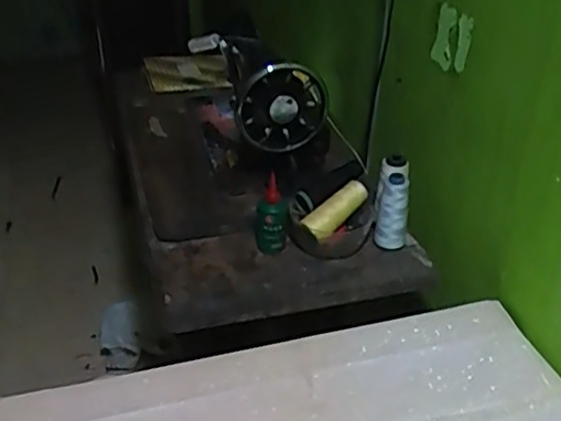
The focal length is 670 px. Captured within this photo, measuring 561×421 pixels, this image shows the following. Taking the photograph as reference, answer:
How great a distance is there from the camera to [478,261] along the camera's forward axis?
926 mm

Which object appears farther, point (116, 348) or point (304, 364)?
point (116, 348)

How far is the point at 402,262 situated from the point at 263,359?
0.981ft

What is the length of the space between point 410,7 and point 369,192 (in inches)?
12.63

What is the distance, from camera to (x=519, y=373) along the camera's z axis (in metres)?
0.771

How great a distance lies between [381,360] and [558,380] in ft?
0.671

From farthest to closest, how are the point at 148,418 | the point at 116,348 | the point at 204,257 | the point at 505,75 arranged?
the point at 116,348
the point at 204,257
the point at 505,75
the point at 148,418

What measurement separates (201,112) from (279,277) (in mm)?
498

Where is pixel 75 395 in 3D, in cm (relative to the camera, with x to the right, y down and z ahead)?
(-22.4, 20.2, 73.8)

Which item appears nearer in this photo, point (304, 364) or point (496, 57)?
point (304, 364)

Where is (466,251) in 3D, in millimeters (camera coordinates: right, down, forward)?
(268, 59, 950)

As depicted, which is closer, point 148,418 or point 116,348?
point 148,418

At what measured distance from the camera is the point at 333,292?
2.981ft

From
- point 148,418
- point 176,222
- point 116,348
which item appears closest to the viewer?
point 148,418

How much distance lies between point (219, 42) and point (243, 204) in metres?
0.377

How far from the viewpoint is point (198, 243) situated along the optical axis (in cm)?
98.6

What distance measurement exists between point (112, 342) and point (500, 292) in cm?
117.5

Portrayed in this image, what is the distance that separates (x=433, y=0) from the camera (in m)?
1.007

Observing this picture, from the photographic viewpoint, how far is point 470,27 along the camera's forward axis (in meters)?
0.909

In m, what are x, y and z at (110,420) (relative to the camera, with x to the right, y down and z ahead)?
(-0.179, 0.222, 0.713)

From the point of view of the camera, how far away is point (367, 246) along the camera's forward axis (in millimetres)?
1004

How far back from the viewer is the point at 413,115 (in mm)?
1109

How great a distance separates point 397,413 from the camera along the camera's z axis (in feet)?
2.359
